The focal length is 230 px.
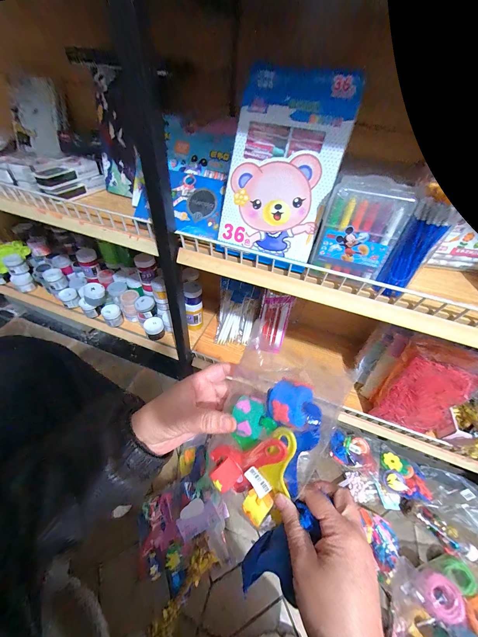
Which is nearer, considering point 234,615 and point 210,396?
point 210,396

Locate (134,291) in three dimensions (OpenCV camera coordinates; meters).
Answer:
(-0.359, -0.094, 0.786)

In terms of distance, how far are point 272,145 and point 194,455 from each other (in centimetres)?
69.8

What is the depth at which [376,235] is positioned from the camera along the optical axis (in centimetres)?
34.1

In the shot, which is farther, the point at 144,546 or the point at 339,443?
the point at 339,443

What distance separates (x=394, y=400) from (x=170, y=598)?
24.88 inches

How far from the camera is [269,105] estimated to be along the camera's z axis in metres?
0.34

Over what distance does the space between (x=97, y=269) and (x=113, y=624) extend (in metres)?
0.89

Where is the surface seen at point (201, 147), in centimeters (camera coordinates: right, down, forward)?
(-7.6, -34.6, 46.4)

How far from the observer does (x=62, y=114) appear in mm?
573

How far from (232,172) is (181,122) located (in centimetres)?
23.4

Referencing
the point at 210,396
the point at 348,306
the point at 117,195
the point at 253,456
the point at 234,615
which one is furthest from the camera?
the point at 117,195

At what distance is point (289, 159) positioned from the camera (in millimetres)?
355

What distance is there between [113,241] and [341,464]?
80.3 centimetres

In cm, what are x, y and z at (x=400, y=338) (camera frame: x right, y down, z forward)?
(40.0, 4.9, 56.5)

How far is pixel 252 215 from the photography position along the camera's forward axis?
398 millimetres

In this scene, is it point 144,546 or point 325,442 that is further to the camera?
point 325,442

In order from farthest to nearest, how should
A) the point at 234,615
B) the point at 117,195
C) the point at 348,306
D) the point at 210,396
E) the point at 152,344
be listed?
the point at 152,344 → the point at 117,195 → the point at 234,615 → the point at 348,306 → the point at 210,396

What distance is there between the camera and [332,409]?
0.67m

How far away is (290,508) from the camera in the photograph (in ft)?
0.77

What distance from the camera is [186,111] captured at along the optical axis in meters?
0.48

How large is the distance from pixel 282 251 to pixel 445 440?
656 millimetres

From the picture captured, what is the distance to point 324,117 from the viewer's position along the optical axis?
1.063ft
